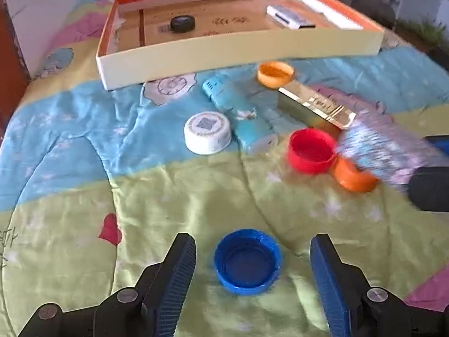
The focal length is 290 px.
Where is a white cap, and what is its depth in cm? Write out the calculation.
Location: (207, 134)
Endpoints: (184, 133), (231, 133)
Size in the image = 231 − 184 = 47 px
Actual size ≈ 3.0 cm
Distance from the camera = focal length × actual size ÷ size in the image = 290 × 3.0 ÷ 47 = 18.5 cm
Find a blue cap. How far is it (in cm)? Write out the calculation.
Location: (246, 257)
Endpoints: (214, 262), (281, 262)
Size in the image = 281 − 214 = 67 px
Actual size ≈ 3.0 cm
Distance from the camera = focal length × actual size ÷ size in the image = 290 × 3.0 ÷ 67 = 13.0 cm
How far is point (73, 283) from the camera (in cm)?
11.4
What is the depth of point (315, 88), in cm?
23.0
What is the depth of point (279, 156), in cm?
18.1
